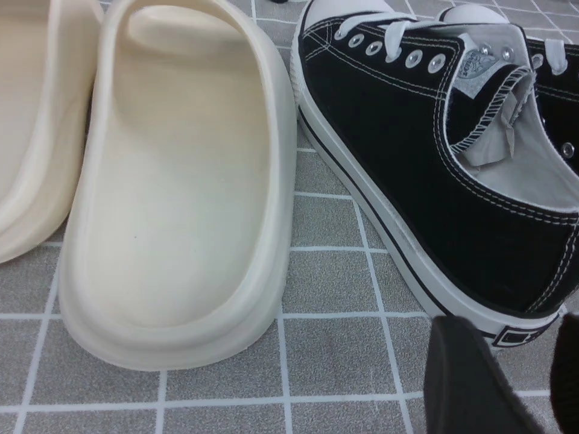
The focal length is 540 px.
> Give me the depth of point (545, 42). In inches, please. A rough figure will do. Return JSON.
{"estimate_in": 12}
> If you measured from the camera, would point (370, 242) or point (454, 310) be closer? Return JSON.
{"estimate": "point (454, 310)"}
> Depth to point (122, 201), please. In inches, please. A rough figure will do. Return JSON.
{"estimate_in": 10}
